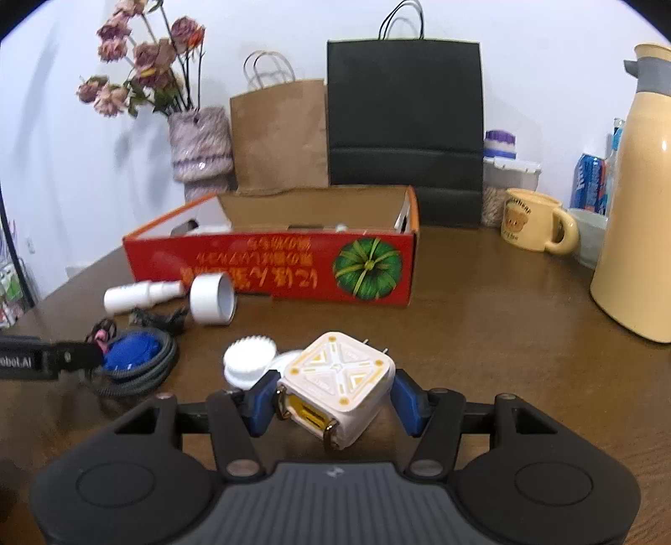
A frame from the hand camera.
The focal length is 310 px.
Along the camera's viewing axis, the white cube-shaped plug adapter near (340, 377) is 12.2 cm out.
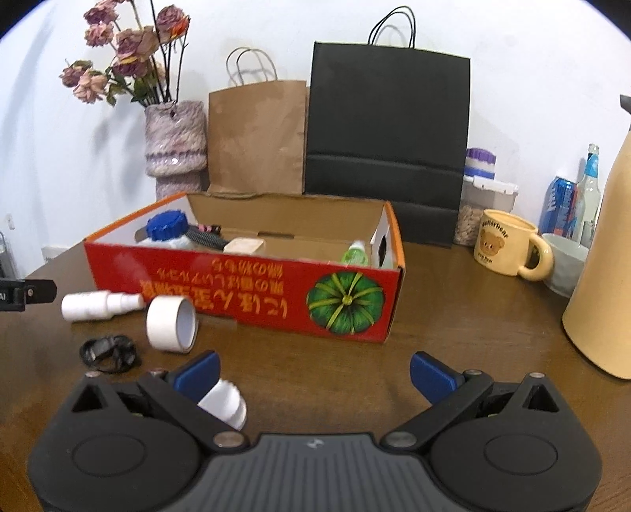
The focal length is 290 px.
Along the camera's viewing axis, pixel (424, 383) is 11.8 cm out.
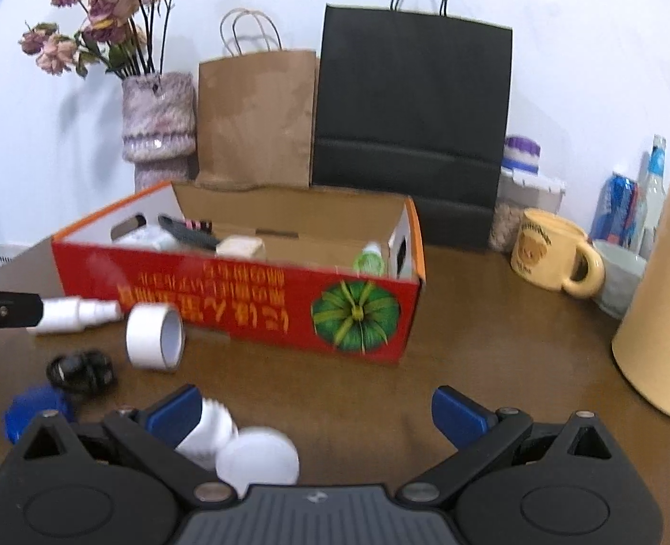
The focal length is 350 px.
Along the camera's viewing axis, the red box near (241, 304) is 24.6 cm out.
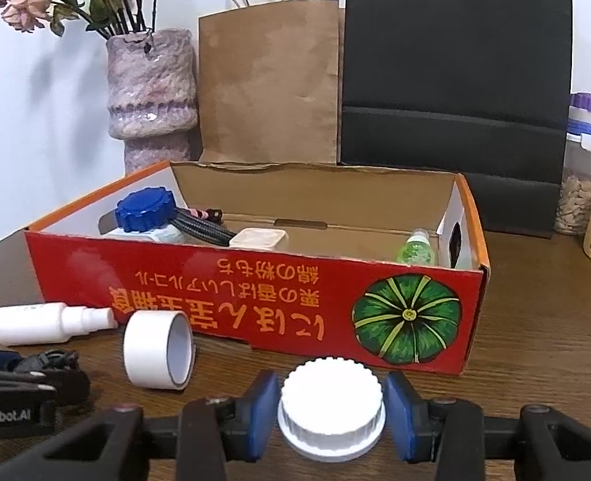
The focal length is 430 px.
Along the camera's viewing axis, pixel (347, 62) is 44.9 cm out.
